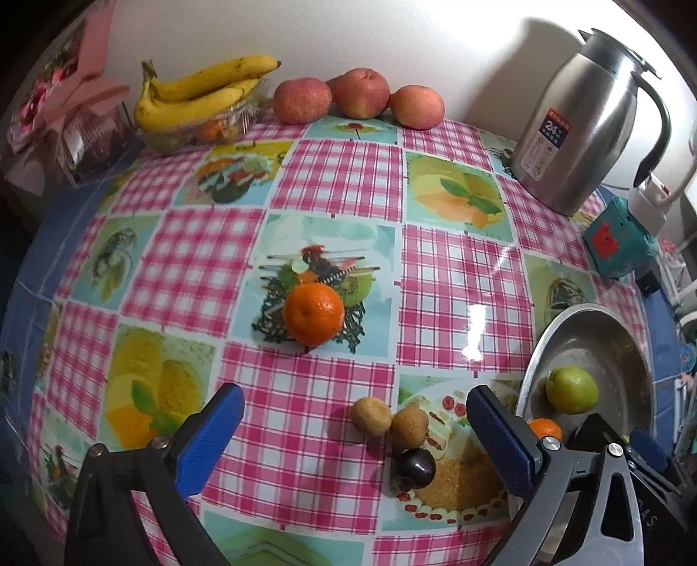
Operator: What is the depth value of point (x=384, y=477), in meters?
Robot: Approximately 0.147 meters.
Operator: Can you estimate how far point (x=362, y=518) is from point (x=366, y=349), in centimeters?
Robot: roughly 11.9 centimeters
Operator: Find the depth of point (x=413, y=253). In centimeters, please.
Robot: Somewhere near 21.4 centimeters.
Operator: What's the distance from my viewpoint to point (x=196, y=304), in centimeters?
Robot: 18.7 centimeters.
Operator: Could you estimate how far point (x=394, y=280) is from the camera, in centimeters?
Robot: Approximately 20.2 centimeters.
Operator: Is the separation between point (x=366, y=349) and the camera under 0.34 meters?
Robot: yes
